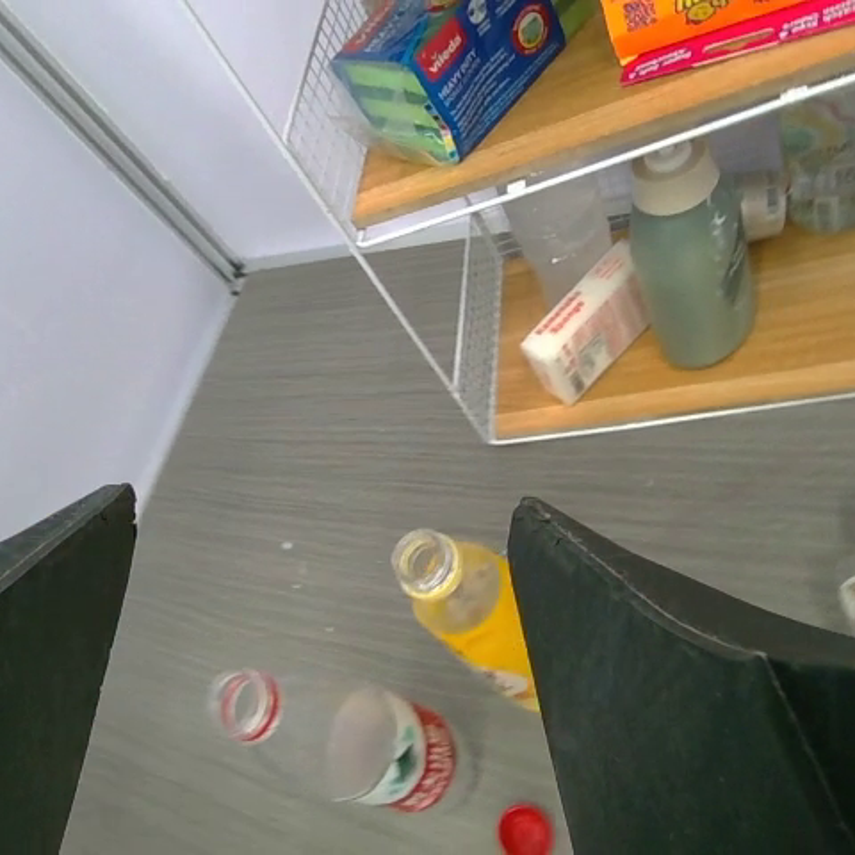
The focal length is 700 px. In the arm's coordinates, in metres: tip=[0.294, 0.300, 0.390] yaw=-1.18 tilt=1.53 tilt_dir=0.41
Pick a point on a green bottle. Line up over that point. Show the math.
Green bottle: pixel (686, 230)
Spot straight below the gripper: (683, 787)
Gap right in the image ≈ 0.108 m
Gap up in the image ≈ 0.265 m
Image right, in the arm's axes = (cos(yaw), sin(yaw)) = (cos(-1.18), sin(-1.18)) = (0.381, -0.925)
Image up, in the arm's axes = (-sin(yaw), cos(yaw)) = (0.925, 0.381)
Move = gap right × image right + gap up × image up = 0.108 × (0.381, -0.925) + 0.265 × (0.925, 0.381) = (0.286, 0.001) m
Target = tip + move = (0.294, 0.300) + (0.286, 0.001) = (0.580, 0.301) m
Length of the move = √(0.286² + 0.001²) = 0.286 m
Lined up already (within 0.02 m)? 0.286 ≥ 0.02, so no
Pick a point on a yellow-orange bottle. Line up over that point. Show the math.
Yellow-orange bottle: pixel (456, 583)
Spot straight below the gripper: (683, 787)
Gap right in the image ≈ -0.039 m
Gap up in the image ≈ 0.057 m
Image right, in the arm's axes = (cos(yaw), sin(yaw)) = (cos(-1.18), sin(-1.18)) = (0.381, -0.925)
Image up, in the arm's axes = (-sin(yaw), cos(yaw)) = (0.925, 0.381)
Move = gap right × image right + gap up × image up = -0.039 × (0.381, -0.925) + 0.057 × (0.925, 0.381) = (0.038, 0.058) m
Target = tip + move = (0.294, 0.300) + (0.038, 0.058) = (0.332, 0.358) m
Length of the move = √(0.038² + 0.058²) = 0.069 m
Lined up already (within 0.02 m)? 0.069 ≥ 0.02, so no
